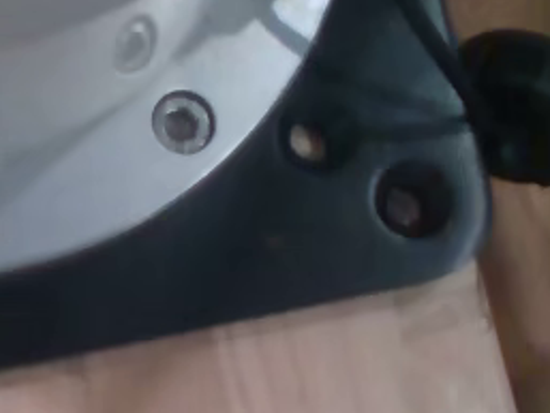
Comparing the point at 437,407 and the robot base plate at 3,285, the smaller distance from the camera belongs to the robot base plate at 3,285.
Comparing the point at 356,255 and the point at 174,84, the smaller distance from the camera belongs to the point at 174,84.
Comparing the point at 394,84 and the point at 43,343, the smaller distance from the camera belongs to the point at 43,343.
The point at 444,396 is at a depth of 199 millimetres.
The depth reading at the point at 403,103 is 203 millimetres.
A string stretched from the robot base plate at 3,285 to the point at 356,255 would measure 58 millimetres.
